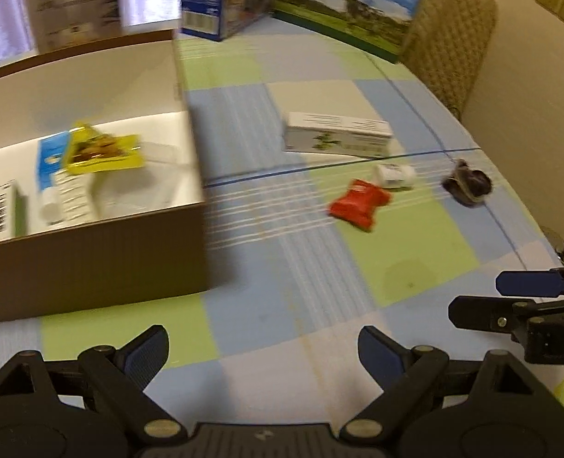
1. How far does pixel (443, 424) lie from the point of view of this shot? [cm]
5.5
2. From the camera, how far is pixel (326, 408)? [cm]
23.6
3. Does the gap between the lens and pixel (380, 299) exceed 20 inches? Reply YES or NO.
NO
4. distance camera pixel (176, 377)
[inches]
9.2
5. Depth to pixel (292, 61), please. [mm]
514
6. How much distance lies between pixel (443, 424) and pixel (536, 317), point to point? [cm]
10.7
